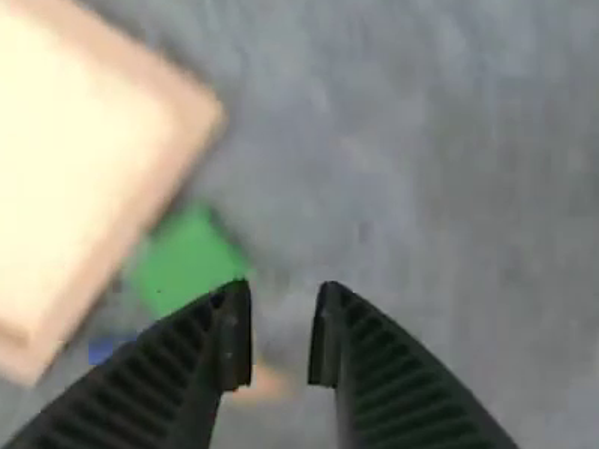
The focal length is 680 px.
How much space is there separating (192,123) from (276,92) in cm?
3.3

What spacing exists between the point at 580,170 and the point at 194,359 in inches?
8.10

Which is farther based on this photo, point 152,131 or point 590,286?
point 590,286

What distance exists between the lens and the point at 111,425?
0.093 metres

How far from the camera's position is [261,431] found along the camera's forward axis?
27.0cm

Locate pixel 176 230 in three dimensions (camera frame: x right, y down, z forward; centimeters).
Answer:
(-4.3, 0.2, 23.4)

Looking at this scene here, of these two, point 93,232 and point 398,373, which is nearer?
point 398,373

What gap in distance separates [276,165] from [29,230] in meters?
0.088

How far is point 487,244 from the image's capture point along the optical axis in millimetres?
260

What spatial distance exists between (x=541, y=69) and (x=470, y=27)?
0.032 meters

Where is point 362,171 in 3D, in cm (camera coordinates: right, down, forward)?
(2.3, -1.9, 24.4)

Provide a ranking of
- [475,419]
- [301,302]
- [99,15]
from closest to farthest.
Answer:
1. [475,419]
2. [99,15]
3. [301,302]

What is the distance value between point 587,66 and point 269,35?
0.121m

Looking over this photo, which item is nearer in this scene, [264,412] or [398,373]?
[398,373]

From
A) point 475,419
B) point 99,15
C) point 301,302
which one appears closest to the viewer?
point 475,419

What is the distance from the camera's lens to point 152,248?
23.6 cm

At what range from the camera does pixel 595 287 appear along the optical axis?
275mm

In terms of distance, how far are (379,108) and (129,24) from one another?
0.092 m

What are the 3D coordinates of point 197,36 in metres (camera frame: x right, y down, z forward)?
(-0.035, -0.064, 0.229)

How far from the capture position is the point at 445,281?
0.261 metres

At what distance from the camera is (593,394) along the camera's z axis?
29.3 centimetres

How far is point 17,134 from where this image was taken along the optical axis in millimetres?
225

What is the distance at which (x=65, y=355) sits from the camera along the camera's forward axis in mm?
250
